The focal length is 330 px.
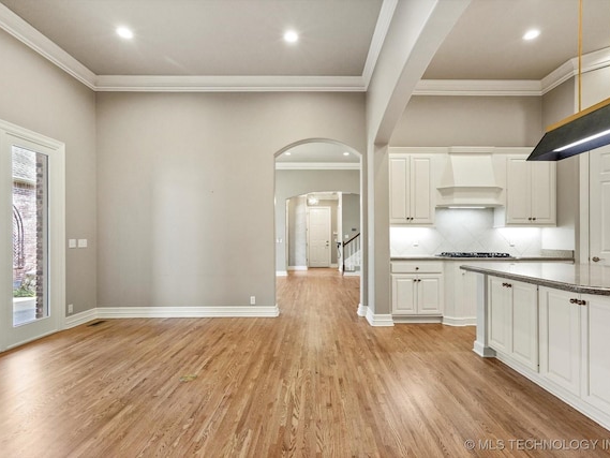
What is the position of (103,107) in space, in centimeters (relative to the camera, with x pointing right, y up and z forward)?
(-319, 192, 528)

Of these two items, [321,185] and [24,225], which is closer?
[24,225]

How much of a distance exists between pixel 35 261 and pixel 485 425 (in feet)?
17.1

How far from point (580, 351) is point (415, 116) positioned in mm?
3898

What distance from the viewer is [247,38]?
4.08 metres

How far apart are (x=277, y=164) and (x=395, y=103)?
6699mm

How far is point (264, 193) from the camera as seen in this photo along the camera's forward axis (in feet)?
17.1

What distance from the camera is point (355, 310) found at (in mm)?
5531

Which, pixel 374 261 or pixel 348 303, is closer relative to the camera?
pixel 374 261

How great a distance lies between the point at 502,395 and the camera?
8.37 ft

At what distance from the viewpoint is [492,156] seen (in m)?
4.79

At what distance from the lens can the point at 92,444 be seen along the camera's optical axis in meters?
2.06

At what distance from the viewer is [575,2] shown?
3.20m

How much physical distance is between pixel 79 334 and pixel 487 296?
198 inches

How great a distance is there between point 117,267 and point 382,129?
4.52 meters

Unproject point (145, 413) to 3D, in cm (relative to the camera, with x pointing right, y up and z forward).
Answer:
(-115, -134, 240)

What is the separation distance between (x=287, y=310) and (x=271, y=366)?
238 cm

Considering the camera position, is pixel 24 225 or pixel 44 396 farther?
pixel 24 225

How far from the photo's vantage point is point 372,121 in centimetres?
462

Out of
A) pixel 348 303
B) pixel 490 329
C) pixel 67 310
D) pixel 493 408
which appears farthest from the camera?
pixel 348 303

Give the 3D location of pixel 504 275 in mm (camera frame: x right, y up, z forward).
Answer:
(1640, -378, 2610)

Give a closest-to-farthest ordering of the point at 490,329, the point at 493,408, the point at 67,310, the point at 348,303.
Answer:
the point at 493,408 < the point at 490,329 < the point at 67,310 < the point at 348,303

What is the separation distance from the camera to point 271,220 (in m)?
5.22
